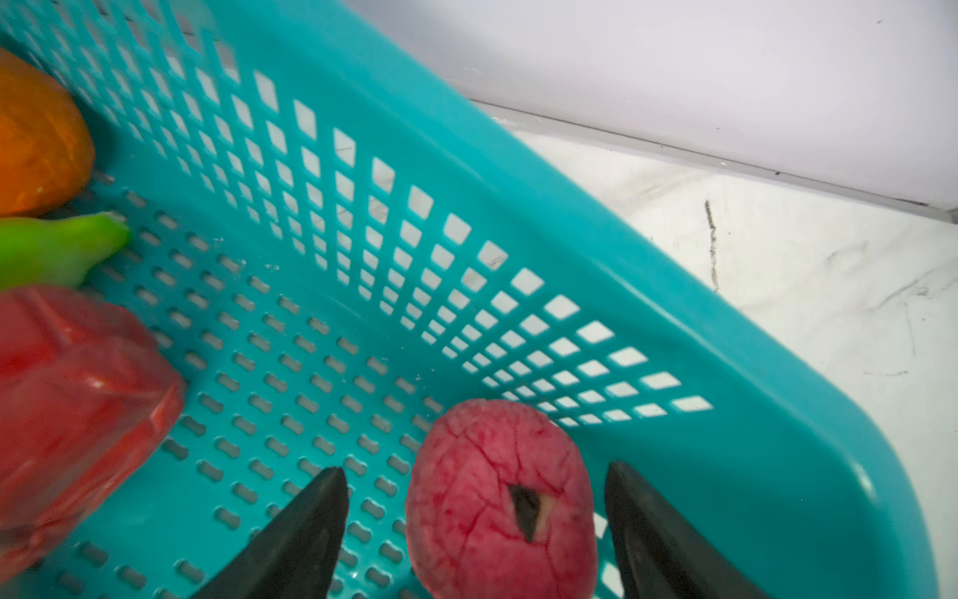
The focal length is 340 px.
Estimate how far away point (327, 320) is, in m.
0.152
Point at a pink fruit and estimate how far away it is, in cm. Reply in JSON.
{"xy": [498, 498], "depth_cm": 9.4}
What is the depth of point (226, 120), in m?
0.104
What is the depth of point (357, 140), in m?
0.080
